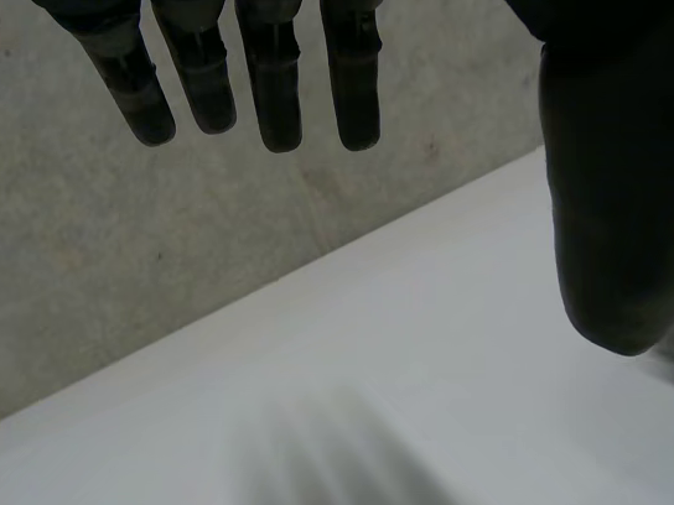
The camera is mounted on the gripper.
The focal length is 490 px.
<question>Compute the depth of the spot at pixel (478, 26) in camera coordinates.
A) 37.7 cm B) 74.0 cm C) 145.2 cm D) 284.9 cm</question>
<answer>B)</answer>
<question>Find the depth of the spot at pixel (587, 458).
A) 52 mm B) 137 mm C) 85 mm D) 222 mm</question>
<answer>D)</answer>
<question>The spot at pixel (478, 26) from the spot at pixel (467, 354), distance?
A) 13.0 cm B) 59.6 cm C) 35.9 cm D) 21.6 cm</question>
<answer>B)</answer>
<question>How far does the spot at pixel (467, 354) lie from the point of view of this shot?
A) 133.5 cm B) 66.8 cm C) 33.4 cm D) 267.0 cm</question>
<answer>C)</answer>
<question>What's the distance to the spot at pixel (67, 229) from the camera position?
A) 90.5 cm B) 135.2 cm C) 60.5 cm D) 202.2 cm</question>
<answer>C)</answer>
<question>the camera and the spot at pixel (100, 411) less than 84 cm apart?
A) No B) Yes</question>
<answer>B)</answer>
